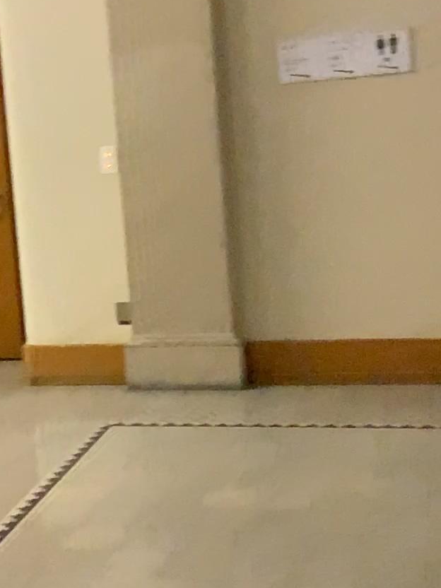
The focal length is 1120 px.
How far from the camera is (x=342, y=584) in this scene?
3.39 meters

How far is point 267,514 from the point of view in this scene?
3.96 m

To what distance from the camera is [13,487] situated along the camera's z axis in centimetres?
431

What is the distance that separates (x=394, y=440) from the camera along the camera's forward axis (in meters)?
4.70

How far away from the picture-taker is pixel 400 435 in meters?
4.77

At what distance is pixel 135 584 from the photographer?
11.3ft
